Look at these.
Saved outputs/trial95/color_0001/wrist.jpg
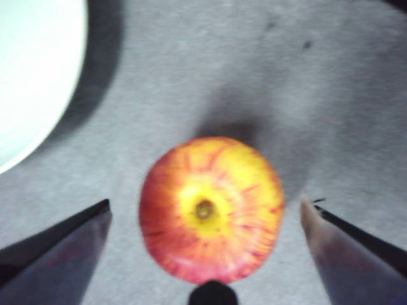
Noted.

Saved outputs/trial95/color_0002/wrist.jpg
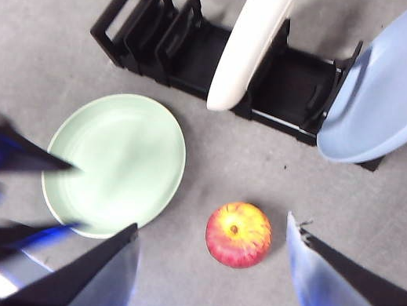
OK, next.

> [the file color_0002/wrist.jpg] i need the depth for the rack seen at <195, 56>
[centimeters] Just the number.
52.2
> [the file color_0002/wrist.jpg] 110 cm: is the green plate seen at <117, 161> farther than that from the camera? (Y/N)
N
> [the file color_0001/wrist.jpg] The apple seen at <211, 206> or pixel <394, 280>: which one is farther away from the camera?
apple seen at <211, 206>
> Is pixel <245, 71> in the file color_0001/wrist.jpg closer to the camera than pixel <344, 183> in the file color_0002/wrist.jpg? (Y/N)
Y
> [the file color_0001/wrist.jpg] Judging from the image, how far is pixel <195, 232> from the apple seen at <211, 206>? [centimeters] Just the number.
1.3
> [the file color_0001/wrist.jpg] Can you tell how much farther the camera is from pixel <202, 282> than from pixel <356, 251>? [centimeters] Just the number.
3.5
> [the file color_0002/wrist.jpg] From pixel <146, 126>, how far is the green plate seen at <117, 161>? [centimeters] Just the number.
6.3
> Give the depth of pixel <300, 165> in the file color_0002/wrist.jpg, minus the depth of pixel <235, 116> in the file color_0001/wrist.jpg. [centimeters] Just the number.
25.5
